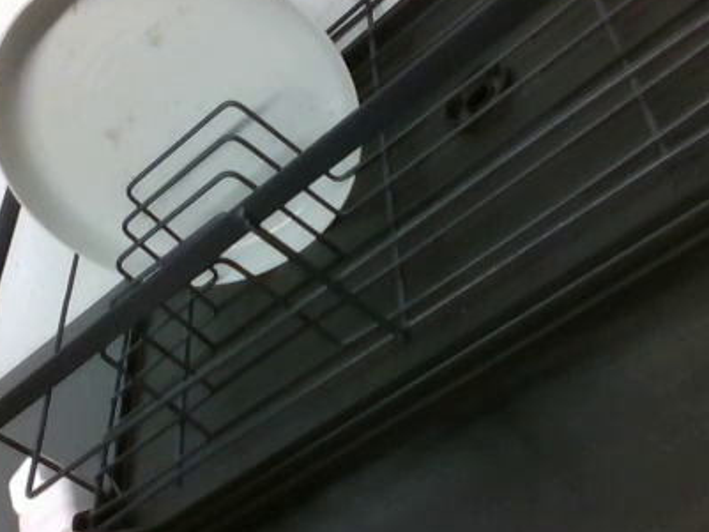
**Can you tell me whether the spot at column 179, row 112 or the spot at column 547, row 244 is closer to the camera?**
Between the spot at column 179, row 112 and the spot at column 547, row 244, the one closer to the camera is the spot at column 547, row 244.

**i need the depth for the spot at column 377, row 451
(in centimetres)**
From where the picture was taken, the spot at column 377, row 451 is about 46.3 cm away.

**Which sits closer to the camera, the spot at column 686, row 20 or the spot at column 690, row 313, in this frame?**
Comparing the spot at column 686, row 20 and the spot at column 690, row 313, the smaller distance from the camera belongs to the spot at column 690, row 313.

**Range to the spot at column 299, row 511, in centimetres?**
The camera sees the spot at column 299, row 511 at a depth of 47.6 cm.

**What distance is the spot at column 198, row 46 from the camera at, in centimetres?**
The z-distance from the camera to the spot at column 198, row 46 is 52.5 cm.

